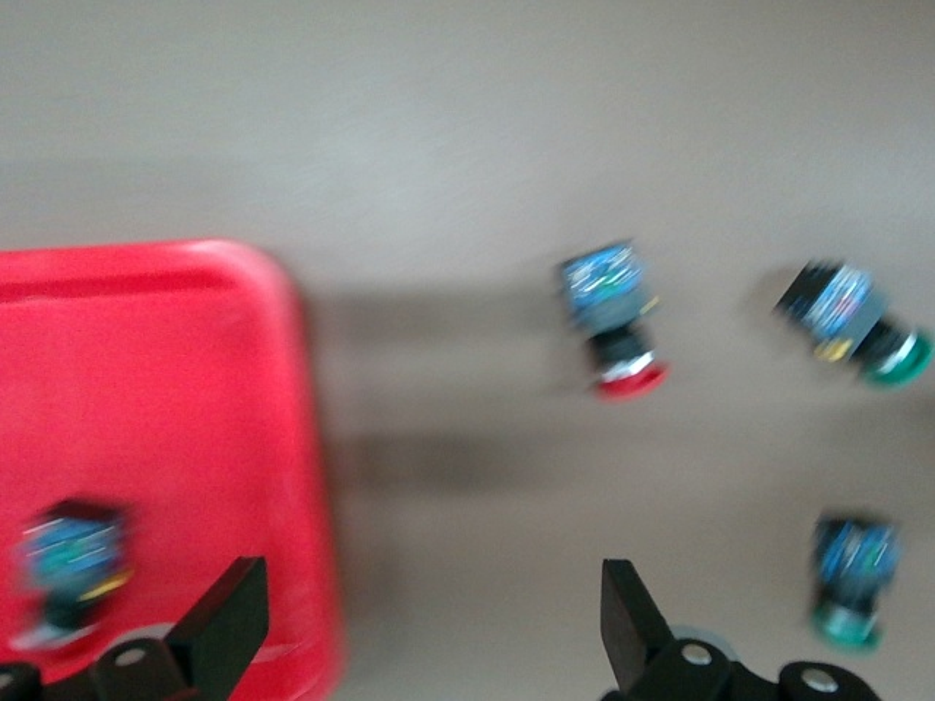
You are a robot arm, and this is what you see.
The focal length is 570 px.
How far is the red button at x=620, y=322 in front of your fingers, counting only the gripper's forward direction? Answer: around 134 mm
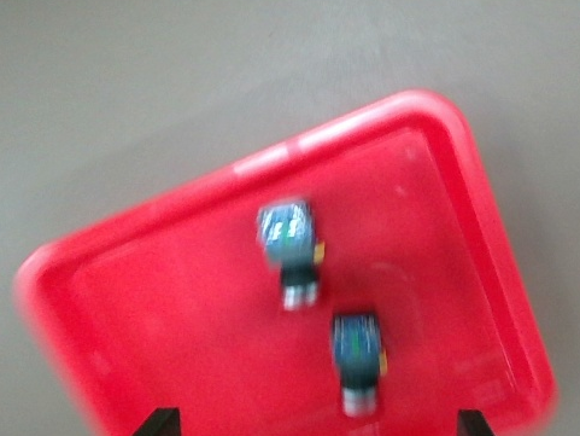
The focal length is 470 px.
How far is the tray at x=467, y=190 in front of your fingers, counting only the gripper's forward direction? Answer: around 158 mm
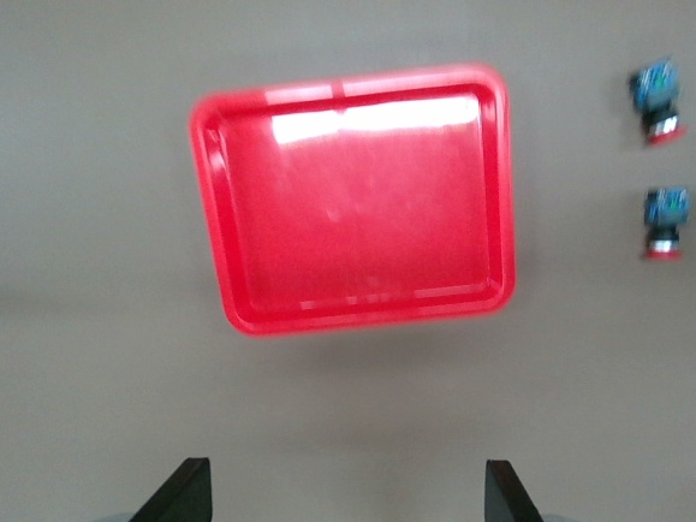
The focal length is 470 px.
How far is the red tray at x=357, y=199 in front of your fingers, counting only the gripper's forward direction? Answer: around 375 mm
